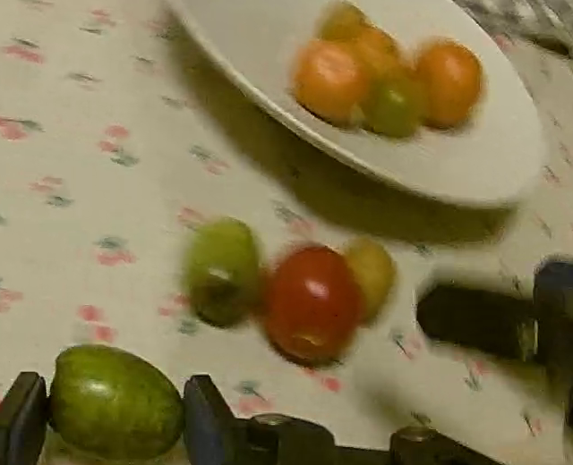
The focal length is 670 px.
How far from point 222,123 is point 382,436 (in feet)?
0.476

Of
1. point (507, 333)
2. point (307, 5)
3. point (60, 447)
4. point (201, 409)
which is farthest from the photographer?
point (307, 5)

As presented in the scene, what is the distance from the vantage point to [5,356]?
0.606 feet

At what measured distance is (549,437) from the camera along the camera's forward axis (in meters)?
0.256

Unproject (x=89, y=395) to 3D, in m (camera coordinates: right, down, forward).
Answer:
(-0.043, 0.037, 0.141)

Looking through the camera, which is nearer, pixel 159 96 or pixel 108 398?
pixel 108 398

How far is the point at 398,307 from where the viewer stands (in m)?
0.265

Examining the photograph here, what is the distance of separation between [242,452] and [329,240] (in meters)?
0.165

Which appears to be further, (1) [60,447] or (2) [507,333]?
(1) [60,447]

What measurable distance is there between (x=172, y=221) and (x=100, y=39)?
0.104 meters

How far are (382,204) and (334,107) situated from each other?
0.158 feet

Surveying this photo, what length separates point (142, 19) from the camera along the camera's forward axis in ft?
1.012

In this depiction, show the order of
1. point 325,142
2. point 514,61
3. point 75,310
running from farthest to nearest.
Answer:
point 514,61
point 325,142
point 75,310

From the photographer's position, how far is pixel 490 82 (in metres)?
0.362

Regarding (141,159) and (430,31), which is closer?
(141,159)

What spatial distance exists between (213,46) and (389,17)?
0.171 meters

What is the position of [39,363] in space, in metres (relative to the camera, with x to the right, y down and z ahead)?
(-0.073, 0.040, 0.188)

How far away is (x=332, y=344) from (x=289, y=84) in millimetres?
141

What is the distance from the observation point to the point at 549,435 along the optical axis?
0.257 metres

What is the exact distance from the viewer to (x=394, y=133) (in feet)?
1.032

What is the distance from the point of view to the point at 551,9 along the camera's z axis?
19.20 inches

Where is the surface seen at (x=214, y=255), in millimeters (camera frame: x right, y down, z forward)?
(-23, 7, 214)

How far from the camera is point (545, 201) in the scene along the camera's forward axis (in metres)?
0.368
